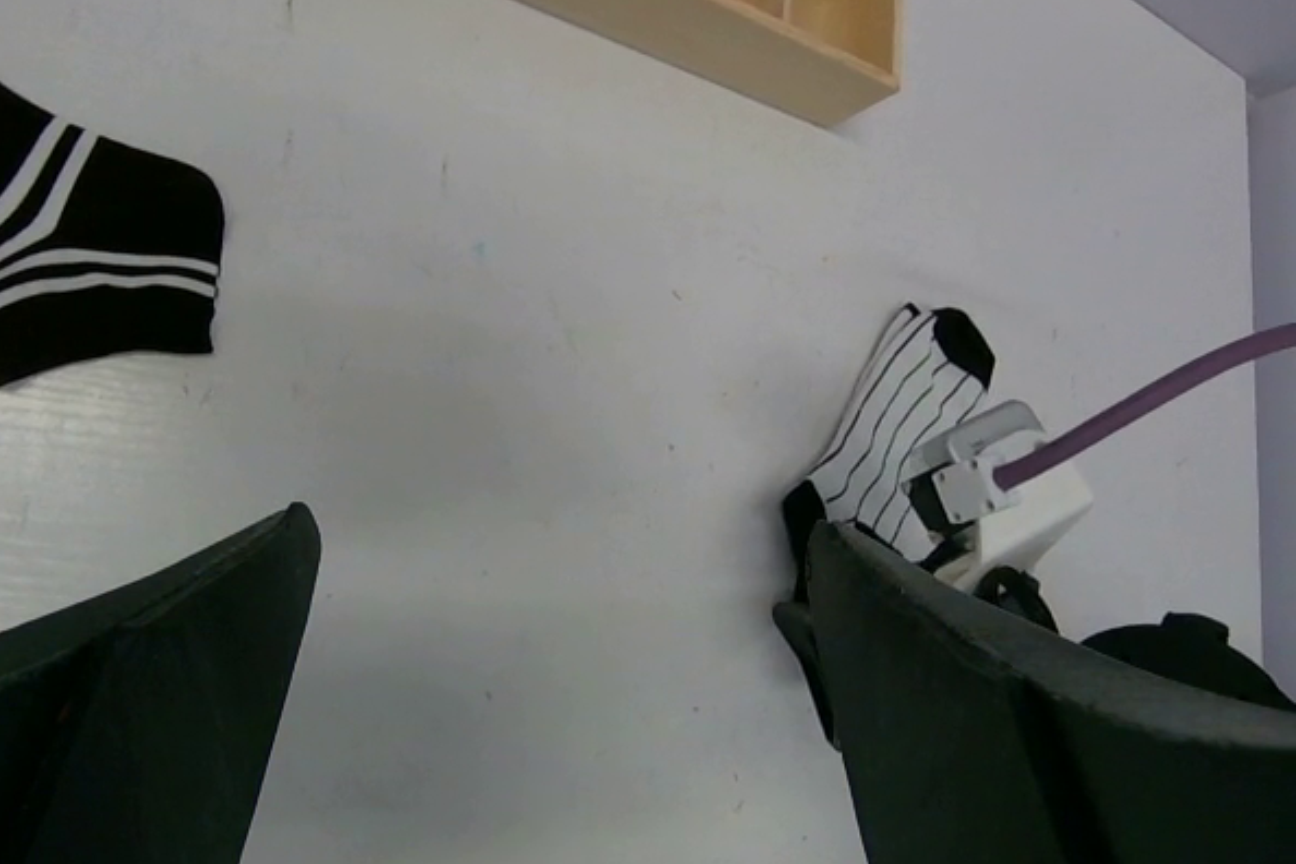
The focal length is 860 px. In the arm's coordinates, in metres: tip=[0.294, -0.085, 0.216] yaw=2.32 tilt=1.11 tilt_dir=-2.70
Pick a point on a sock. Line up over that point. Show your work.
Sock: pixel (57, 243)
Spot straight below the gripper: (299, 540)
Error right in the image: about -0.088 m
Error up in the image: about 0.101 m
Image right, in the arm's axes = (cos(yaw), sin(yaw)) = (cos(2.32), sin(2.32)) = (-0.681, 0.732)
Image up, in the arm's axes = (-sin(yaw), cos(yaw)) = (-0.732, -0.681)
Move = error right * image right + error up * image up = -0.088 * (-0.681, 0.732) + 0.101 * (-0.732, -0.681) = (-0.014, -0.133) m
Goal = tip + move = (0.294, -0.085) + (-0.014, -0.133) = (0.280, -0.218) m
Length of the move = sqrt((-0.014)^2 + (-0.133)^2) = 0.134 m
Lined up to begin with (within 0.02 m)? 0.134 >= 0.02, so no
